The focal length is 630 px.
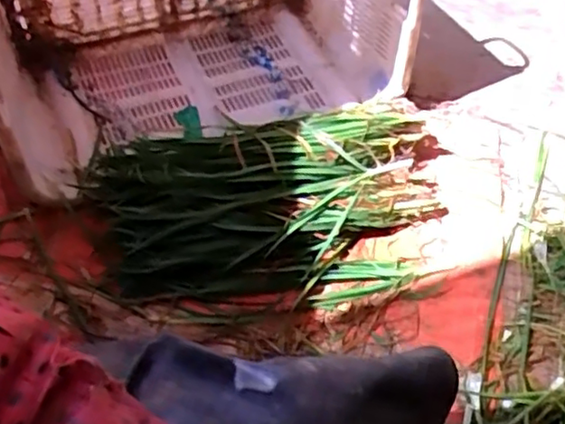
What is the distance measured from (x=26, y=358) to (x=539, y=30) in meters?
1.157

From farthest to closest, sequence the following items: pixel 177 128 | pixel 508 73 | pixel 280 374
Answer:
1. pixel 508 73
2. pixel 177 128
3. pixel 280 374

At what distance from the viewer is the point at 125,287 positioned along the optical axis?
0.936 metres

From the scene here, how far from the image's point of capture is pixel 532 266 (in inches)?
38.68

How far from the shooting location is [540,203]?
1066 millimetres

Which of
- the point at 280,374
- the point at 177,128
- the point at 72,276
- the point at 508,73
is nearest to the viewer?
the point at 280,374

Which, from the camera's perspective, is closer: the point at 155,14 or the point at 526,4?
the point at 155,14

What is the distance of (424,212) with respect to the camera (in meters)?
1.008

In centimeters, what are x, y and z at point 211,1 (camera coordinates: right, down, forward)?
(-13.1, -39.1, 117.5)

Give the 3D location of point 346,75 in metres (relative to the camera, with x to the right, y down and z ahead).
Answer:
(0.115, -0.245, 1.136)

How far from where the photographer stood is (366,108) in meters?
1.032

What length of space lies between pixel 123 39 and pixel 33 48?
0.519ft

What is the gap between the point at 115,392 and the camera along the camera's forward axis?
0.420m

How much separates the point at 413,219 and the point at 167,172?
392 millimetres

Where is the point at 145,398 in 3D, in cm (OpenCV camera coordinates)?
(-9.9, 13.6, 46.3)

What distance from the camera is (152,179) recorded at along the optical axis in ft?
3.159

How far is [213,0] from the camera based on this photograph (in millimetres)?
1176

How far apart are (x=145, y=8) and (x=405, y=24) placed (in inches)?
18.27

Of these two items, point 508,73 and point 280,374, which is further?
point 508,73

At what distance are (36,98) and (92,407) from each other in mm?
813

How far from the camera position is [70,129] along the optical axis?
3.413 feet

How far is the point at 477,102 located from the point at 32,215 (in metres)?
0.786
